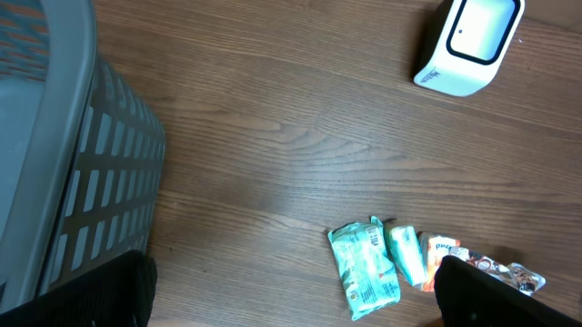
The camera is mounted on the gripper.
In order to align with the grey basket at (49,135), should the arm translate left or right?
left
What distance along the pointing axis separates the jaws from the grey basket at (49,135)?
approximately 42mm
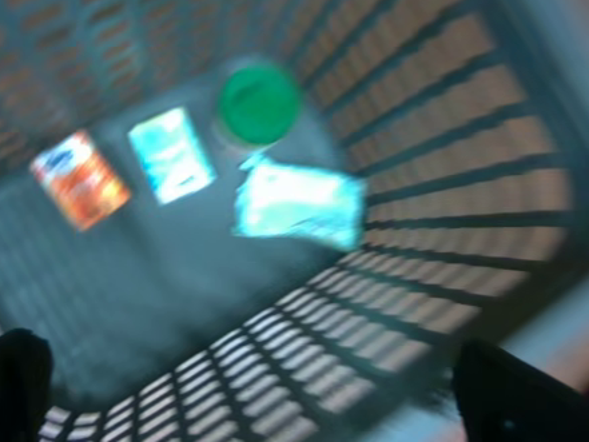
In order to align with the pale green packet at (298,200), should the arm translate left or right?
right
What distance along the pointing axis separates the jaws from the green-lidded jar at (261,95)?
approximately 298mm
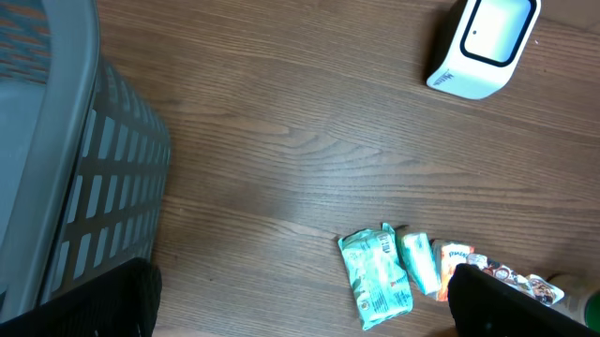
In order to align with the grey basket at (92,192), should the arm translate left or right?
left
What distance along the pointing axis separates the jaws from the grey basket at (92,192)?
approximately 82mm
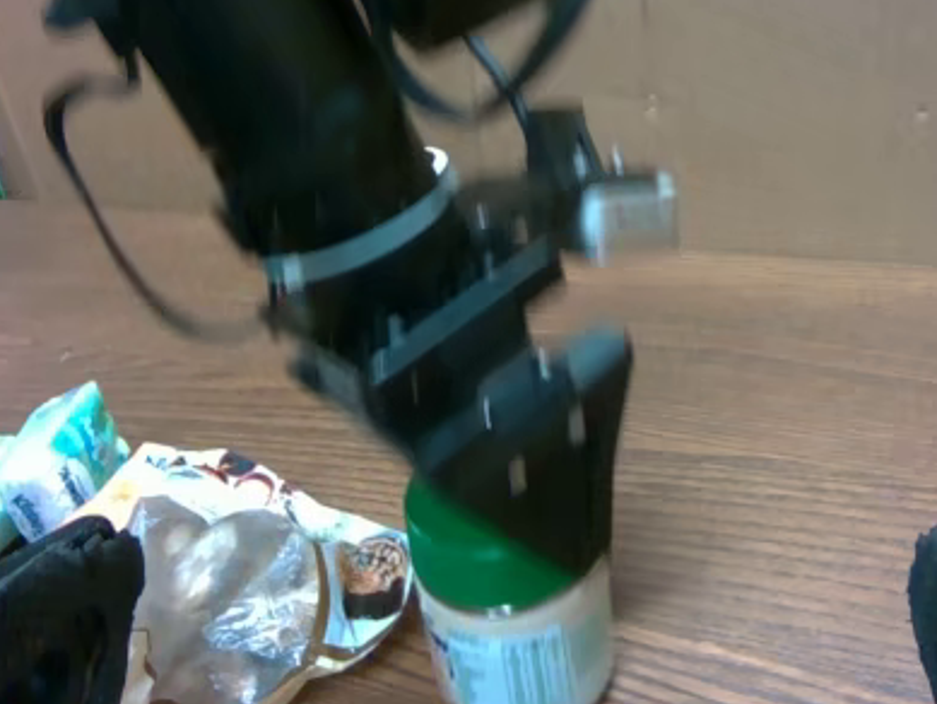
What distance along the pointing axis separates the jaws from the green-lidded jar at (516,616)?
approximately 111mm
